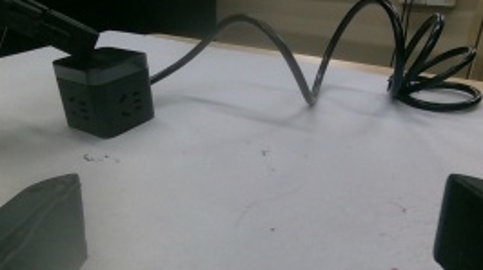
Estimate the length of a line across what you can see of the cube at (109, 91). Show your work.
Physical size ≈ 7.4 cm
Endpoints: (62, 103), (150, 81)
Apparent size = √((150 − 62)² + (103 − 81)²) = 91 px
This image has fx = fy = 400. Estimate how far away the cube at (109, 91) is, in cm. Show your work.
Distance from the camera = focal length × physical size / apparent size = 400 × 7.4 / 91 = 32.5 cm
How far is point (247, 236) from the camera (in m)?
0.207
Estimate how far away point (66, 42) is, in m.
0.294
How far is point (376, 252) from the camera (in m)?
0.193
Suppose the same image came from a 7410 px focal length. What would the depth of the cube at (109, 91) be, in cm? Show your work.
Distance from the camera = focal length × physical size / apparent size = 7410 × 7.4 / 91 = 602.6 cm
